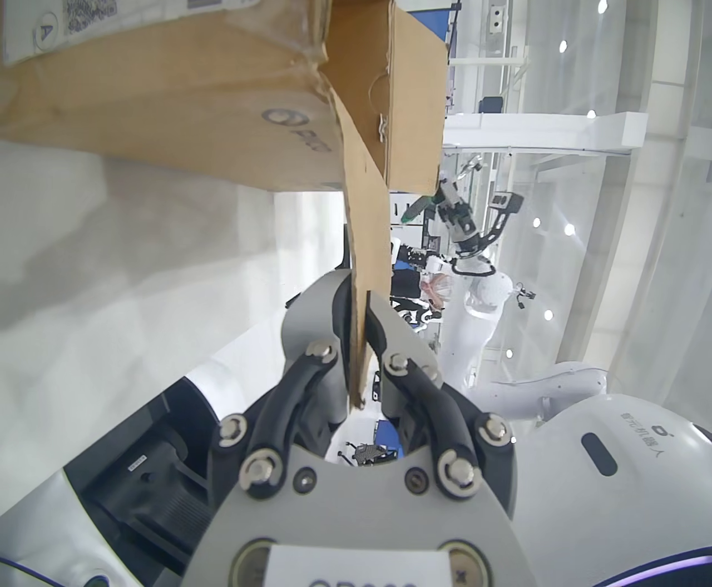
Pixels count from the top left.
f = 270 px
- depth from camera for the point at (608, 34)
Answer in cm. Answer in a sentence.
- The distance between the lens and the point at (608, 34) is 355 centimeters.
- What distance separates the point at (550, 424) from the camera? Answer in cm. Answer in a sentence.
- The distance from the camera to the point at (550, 424) is 43 centimeters.
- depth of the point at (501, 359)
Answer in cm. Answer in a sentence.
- The distance from the camera to the point at (501, 359) is 639 centimeters.
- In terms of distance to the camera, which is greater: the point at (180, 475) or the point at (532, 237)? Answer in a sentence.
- When the point at (180, 475) and the point at (532, 237) are compared by camera distance, the farther is the point at (532, 237).
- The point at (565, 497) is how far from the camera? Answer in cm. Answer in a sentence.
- From where the picture was taken, the point at (565, 497) is about 32 centimeters away.
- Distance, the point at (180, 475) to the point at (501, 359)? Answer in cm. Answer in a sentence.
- The real-world distance between the point at (180, 475) and the point at (501, 359) is approximately 701 centimeters.
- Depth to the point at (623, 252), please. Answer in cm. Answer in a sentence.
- Seen from the camera, the point at (623, 252) lies at a depth of 412 centimeters.
